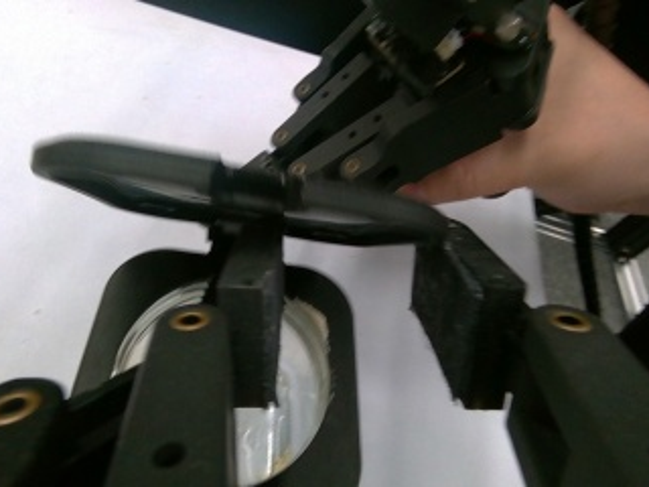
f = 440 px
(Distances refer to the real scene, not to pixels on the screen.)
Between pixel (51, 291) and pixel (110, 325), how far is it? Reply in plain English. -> Approximately 0.107 m.
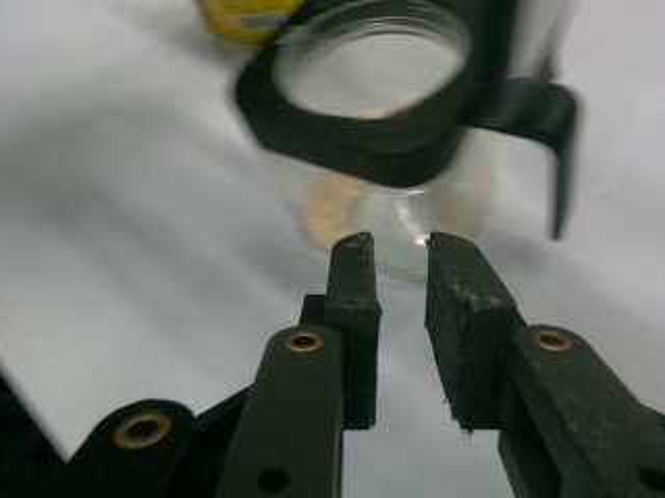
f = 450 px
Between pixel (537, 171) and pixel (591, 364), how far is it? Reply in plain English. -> Approximately 0.147 m.
